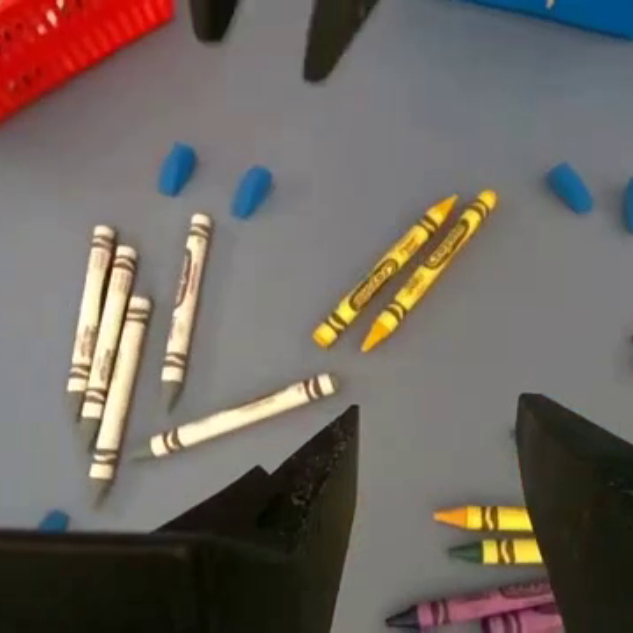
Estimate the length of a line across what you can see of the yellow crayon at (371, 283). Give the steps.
Real size ≈ 9.0 cm
Edges: (316, 343), (454, 195)
Size in the image = √((454 − 316)² + (343 − 195)²) = 202 px
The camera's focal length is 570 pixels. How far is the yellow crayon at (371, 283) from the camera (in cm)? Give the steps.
Distance from the camera = focal length × real size / size in the image = 570 × 9.0 / 202 = 25.4 cm
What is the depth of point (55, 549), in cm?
3.5
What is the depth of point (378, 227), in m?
0.260
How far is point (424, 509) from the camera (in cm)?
22.2
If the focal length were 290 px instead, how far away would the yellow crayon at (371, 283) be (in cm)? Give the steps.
Distance from the camera = focal length × real size / size in the image = 290 × 9.0 / 202 = 12.9 cm
